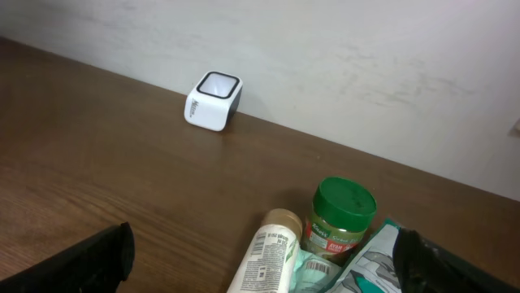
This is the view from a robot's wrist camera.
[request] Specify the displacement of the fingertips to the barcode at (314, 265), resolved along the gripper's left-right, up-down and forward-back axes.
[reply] 5.8 centimeters to the right, 15.1 centimeters down, 12.2 centimeters forward
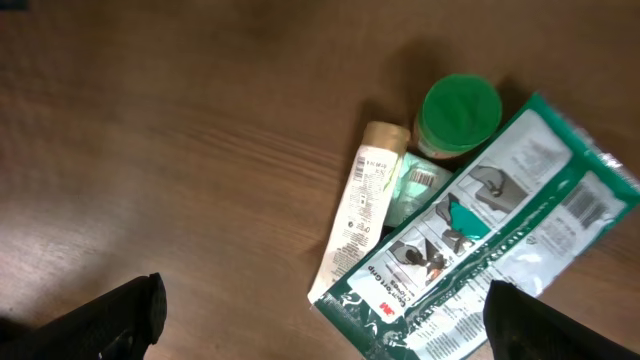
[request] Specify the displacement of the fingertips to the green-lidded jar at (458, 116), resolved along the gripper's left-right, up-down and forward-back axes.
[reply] 12.2 centimeters to the right, 0.4 centimeters up, 20.9 centimeters forward
